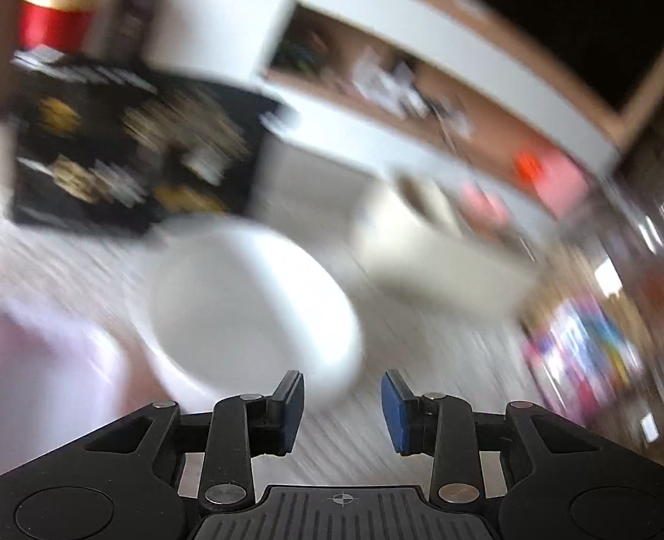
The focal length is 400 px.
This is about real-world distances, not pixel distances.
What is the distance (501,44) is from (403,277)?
158.1cm

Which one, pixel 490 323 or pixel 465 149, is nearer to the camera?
pixel 490 323

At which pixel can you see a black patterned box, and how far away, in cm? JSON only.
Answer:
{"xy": [129, 146], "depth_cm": 27.4}

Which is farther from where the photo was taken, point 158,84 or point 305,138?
point 305,138

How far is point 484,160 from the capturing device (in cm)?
184.5

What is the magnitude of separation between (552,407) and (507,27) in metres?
1.645

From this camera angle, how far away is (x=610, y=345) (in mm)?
380

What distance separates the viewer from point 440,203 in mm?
460

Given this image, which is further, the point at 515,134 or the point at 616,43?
the point at 515,134

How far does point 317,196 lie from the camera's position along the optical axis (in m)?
1.408

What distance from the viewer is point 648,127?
5.405ft

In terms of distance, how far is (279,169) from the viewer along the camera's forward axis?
142.8 cm

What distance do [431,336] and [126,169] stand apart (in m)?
0.350

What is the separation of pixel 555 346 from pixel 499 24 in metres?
1.568

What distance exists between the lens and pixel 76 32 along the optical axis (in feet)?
2.792

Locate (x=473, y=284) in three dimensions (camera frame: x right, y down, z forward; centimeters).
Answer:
(16.0, 1.5, 42.9)

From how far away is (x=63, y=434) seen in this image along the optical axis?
7.72 inches

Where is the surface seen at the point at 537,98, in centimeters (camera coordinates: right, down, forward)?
(90.6, -77.1, 147.3)
